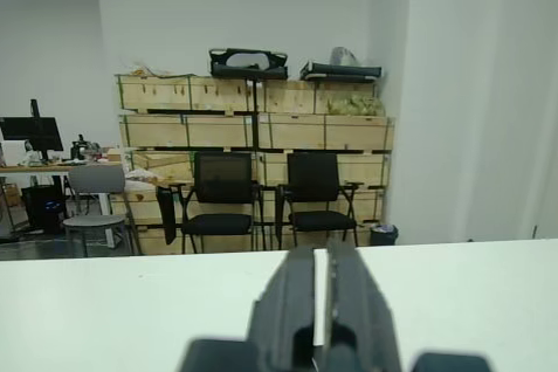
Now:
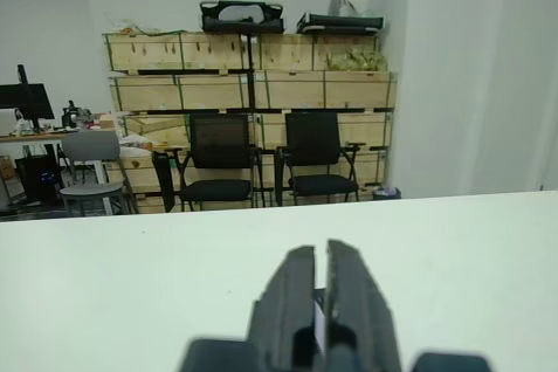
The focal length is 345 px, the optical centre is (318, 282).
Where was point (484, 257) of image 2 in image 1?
[473, 311]
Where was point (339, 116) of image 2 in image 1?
[339, 157]
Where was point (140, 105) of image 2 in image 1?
[148, 142]
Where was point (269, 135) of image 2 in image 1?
[271, 173]
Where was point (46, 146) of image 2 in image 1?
[53, 177]
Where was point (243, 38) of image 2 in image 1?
[249, 82]
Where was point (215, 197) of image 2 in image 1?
[216, 230]
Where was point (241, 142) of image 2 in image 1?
[244, 178]
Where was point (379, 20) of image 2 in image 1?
[378, 69]
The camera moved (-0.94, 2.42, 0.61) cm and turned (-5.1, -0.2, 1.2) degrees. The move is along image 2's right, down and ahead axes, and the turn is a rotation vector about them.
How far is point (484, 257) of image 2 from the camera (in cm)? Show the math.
Match in image 1: (473, 311)
Lens distortion: small
Corrected for the turn = (473, 311) rotated by (5.1, 0.2, -1.2) degrees = (474, 277)
Parallax in y = 277 - 257 = 20 px
Pixels from centre = 277 - 282 = -5 px
Depth = (focal length × move down - pixels from centre × move ahead) / parallax = (345 × 2.42 - (-5) × 0.61) / 20 = (834.9 - (-3.05)) / 20 = 837.95 / 20 = 41.9 cm
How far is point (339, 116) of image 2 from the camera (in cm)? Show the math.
Match in image 1: (339, 157)
Lens distortion: small
Corrected for the turn = (339, 157) rotated by (5.1, 0.2, -1.2) degrees = (338, 121)
Parallax in y = 121 - 116 = 5 px, too small to triangulate
Depth by eye ≈ 259.1 cm
